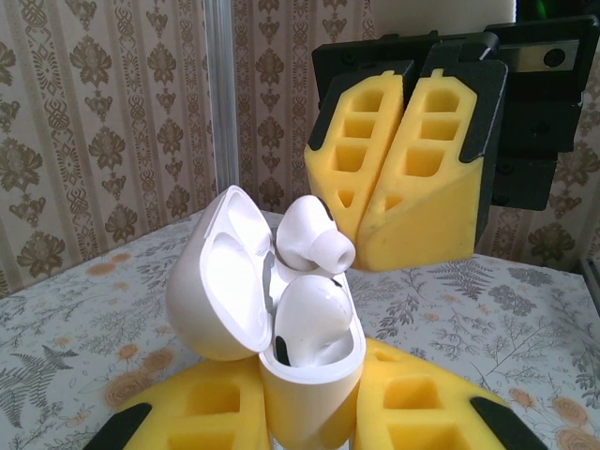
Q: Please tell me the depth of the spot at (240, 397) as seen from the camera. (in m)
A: Looks like 0.06 meters.
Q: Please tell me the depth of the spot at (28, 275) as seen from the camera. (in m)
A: Looks like 0.54 meters.
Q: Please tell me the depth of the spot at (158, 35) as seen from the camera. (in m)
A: Looks like 0.66 meters.
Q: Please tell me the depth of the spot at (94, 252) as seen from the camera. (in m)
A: Looks like 0.63 meters.
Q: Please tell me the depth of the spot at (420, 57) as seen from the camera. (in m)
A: Looks like 0.13 meters.
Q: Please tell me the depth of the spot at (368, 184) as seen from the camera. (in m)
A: Looks like 0.10 meters.
